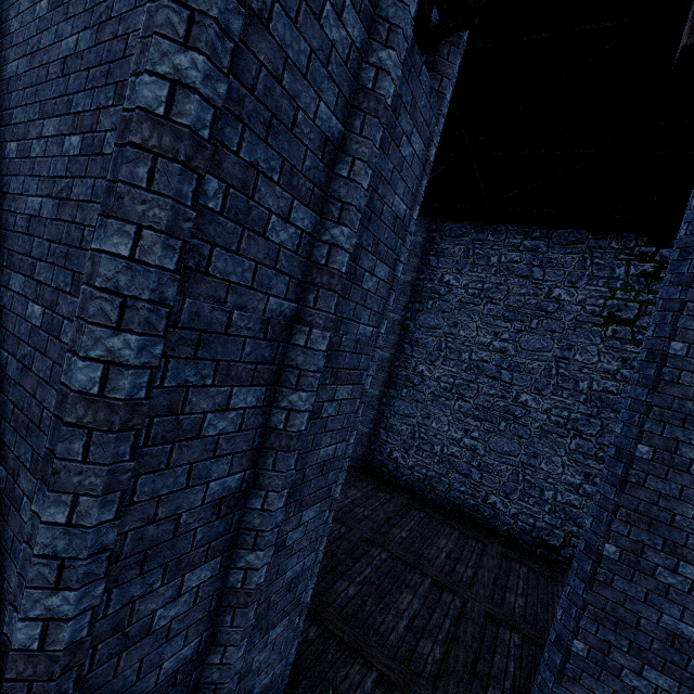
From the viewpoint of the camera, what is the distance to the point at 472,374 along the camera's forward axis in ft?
39.2

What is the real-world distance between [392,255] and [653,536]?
5.21 m

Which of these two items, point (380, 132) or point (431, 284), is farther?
point (431, 284)

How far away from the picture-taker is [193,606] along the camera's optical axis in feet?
9.28

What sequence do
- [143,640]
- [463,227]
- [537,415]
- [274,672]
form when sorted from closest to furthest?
[143,640] → [274,672] → [537,415] → [463,227]

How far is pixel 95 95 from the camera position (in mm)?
2850

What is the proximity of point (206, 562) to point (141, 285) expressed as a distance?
7.51 ft

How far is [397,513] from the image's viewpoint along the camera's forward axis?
1070 centimetres

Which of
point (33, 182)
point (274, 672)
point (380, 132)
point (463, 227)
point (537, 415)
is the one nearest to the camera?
point (380, 132)

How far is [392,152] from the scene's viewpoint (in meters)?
3.59

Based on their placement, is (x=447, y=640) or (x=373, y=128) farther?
(x=447, y=640)

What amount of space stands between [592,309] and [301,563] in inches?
422

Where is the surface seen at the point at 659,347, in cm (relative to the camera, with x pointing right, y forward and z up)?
(444, 492, -1)

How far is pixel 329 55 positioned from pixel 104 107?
1.82 meters

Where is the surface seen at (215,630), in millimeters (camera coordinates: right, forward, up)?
(-1184, 3119, -2549)

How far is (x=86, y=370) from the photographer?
6.05 ft

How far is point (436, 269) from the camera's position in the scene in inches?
508

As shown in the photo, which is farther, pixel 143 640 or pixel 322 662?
pixel 322 662

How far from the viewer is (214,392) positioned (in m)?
2.43

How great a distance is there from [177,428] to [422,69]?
4191mm

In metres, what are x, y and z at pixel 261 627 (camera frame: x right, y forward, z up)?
(-0.94, 3.85, -3.11)

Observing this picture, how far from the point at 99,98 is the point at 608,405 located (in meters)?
12.6

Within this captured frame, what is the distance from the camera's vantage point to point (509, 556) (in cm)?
995
